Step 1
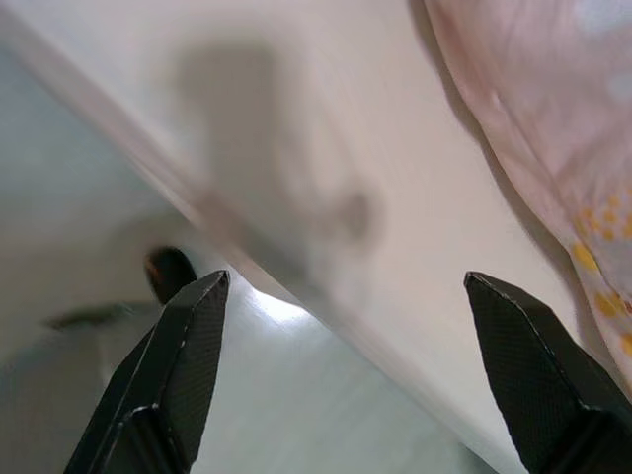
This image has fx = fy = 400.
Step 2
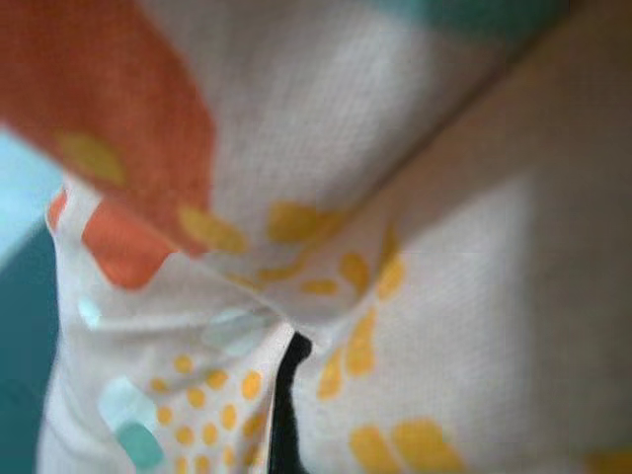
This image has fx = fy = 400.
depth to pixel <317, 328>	7 cm
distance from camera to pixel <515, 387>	6 cm
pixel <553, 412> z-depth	5 cm
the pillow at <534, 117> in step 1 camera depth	17 cm
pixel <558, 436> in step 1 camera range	7 cm
